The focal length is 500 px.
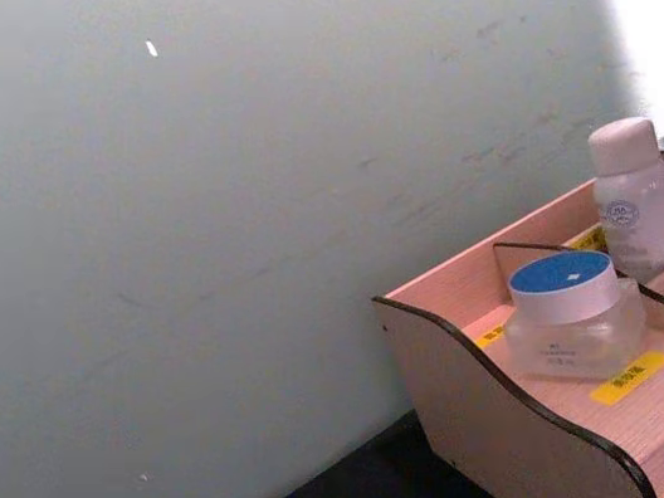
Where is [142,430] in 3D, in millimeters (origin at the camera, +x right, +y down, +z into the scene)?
(-150, 144, 381)

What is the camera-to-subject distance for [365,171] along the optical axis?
1.369 feet

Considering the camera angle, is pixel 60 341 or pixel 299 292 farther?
pixel 299 292

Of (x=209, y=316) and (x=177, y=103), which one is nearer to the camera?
(x=177, y=103)

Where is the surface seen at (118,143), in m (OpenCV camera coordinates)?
(-0.148, -0.073, 0.337)

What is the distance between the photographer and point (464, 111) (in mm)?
456

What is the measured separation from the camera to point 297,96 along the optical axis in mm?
381

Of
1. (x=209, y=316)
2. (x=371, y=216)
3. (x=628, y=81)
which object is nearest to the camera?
(x=209, y=316)

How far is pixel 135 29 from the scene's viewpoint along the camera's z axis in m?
0.328

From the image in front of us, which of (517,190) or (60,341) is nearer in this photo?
(60,341)

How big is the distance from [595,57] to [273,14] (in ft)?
1.144

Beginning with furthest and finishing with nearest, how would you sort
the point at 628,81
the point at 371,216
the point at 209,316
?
the point at 628,81, the point at 371,216, the point at 209,316

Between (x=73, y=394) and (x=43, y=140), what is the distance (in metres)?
0.184

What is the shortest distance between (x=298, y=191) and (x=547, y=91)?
282mm

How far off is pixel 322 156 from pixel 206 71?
0.108 metres

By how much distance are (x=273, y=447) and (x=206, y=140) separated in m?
0.268

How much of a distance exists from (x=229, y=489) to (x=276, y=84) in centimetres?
34.0

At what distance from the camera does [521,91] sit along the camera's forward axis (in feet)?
1.578

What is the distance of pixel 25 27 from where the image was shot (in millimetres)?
304

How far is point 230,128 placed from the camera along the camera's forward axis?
36.5 centimetres

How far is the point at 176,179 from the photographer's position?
356mm

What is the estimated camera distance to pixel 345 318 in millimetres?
438

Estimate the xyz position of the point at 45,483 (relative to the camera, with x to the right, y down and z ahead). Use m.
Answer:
(-0.218, 0.179, 0.360)
